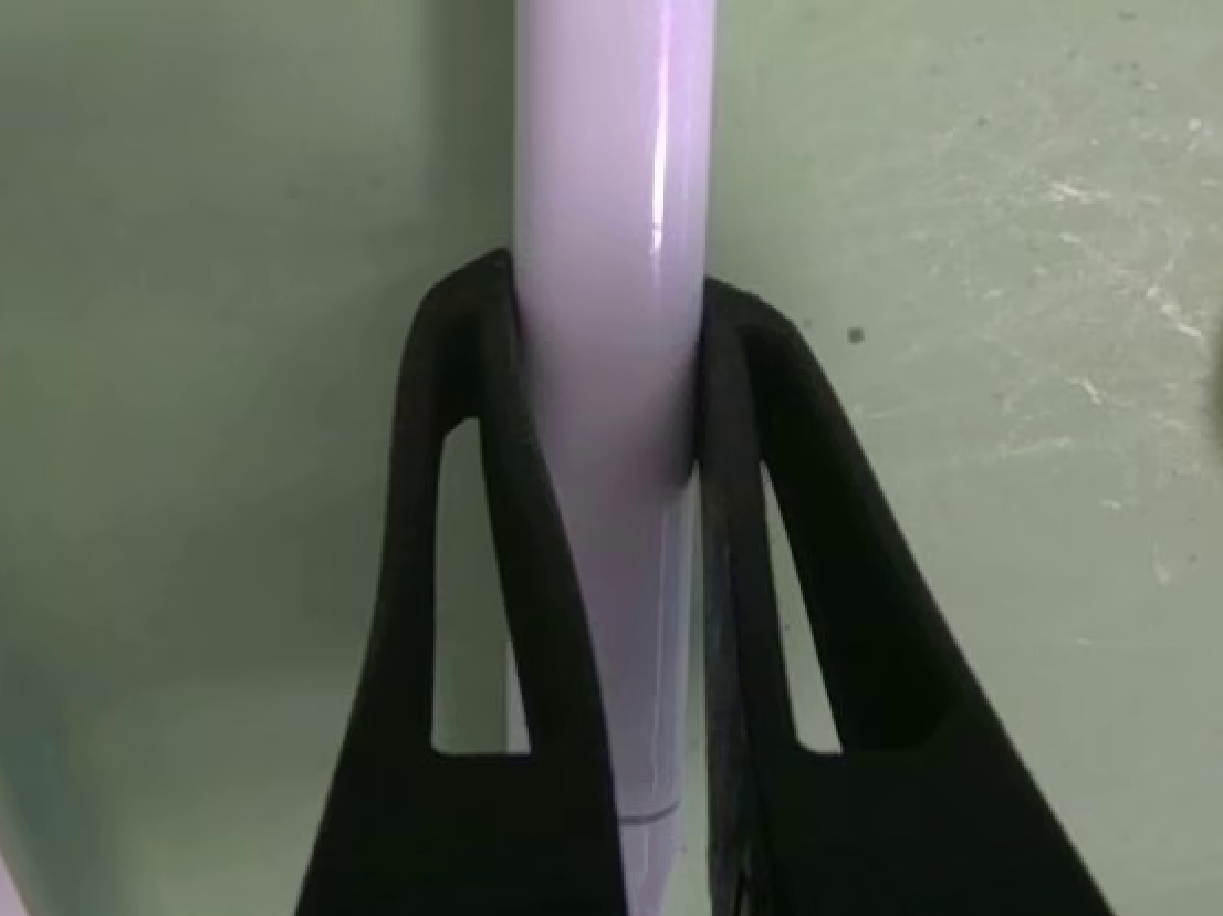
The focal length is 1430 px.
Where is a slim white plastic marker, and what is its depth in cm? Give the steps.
Pixel: (618, 96)
Edges: (516, 270), (704, 273)
Apparent size = √((704 − 516)² + (273 − 270)²) = 188 px
Actual size ≈ 1.8 cm
Distance = focal length × actual size / apparent size = 1430 × 1.8 / 188 = 13.7 cm
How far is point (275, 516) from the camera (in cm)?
13.4
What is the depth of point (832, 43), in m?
0.123
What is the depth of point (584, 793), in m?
0.094
